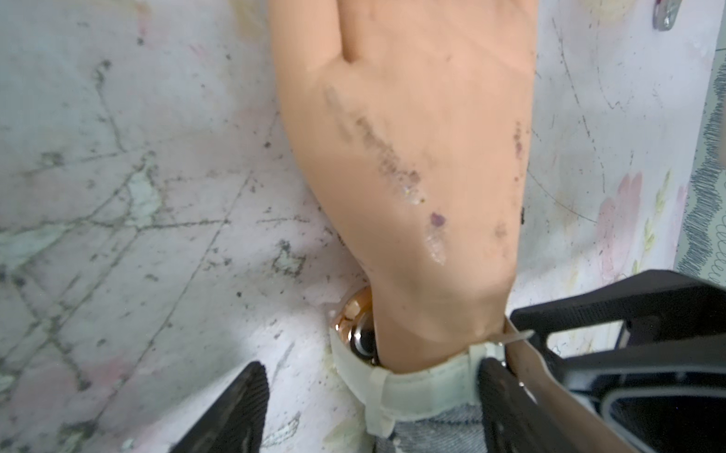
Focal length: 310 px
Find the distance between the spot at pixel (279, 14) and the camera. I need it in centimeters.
7.1 cm from the camera.
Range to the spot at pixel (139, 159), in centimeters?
7.9 cm.
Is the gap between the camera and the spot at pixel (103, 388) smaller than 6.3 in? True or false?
True.
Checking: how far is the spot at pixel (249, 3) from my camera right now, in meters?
I'd say 0.083 m.
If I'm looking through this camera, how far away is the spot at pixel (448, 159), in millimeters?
81 mm, roughly.
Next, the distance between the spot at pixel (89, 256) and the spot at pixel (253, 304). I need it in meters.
I get 0.044 m.
